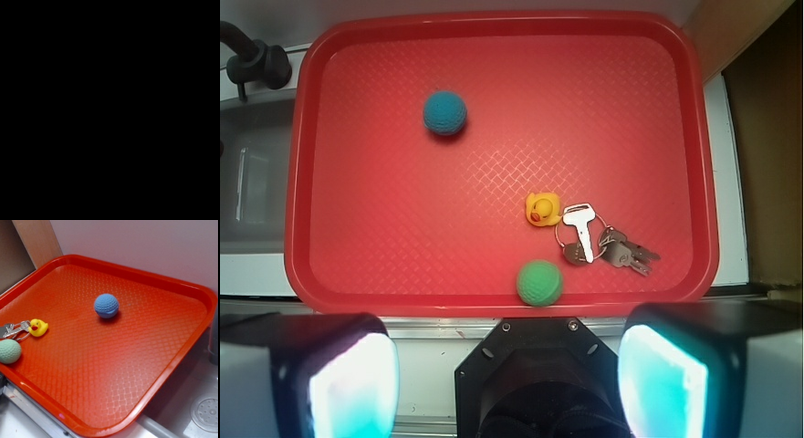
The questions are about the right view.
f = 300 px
**Teleop here, how wide is the green ball near x=538, y=282 so I can set the jaws in m? No need to be exact. Reply in plain English.**
Just about 0.04 metres.

**Teleop here, how wide is the blue dimpled ball near x=446, y=112 so I can set the jaws in m? No need to be exact. Reply in plain English.**
Just about 0.04 metres.

